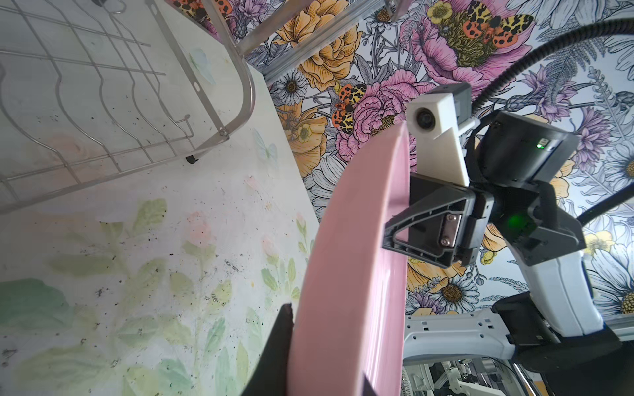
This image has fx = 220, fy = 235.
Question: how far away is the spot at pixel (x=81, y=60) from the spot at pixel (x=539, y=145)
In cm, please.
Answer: 49.0 cm.

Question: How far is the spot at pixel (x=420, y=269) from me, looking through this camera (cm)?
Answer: 71.6 cm.

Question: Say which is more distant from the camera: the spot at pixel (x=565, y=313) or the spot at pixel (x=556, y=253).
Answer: The spot at pixel (x=565, y=313).

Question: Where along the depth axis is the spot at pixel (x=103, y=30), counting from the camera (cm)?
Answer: 29.6 cm.

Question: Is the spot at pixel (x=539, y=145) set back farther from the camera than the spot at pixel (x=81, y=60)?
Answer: No.

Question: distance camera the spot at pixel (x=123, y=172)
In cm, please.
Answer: 25.1 cm.

